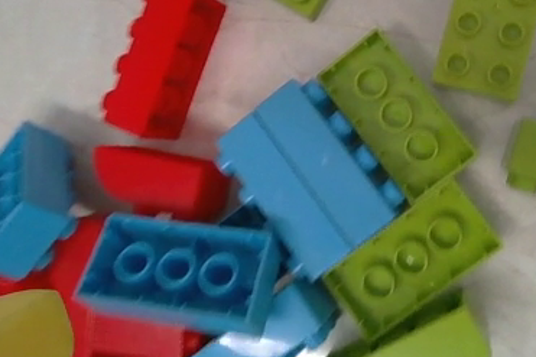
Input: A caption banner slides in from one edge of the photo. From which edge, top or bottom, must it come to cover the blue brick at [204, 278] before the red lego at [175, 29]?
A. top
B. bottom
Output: B
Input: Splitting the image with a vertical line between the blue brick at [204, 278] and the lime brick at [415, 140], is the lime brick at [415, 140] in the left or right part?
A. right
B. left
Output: A
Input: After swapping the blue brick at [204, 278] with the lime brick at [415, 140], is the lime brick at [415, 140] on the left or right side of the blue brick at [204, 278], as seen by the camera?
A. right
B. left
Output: B
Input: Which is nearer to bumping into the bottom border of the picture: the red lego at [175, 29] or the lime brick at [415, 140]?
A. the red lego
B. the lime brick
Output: B
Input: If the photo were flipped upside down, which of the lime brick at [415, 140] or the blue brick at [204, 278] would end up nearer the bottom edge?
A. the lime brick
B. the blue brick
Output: A
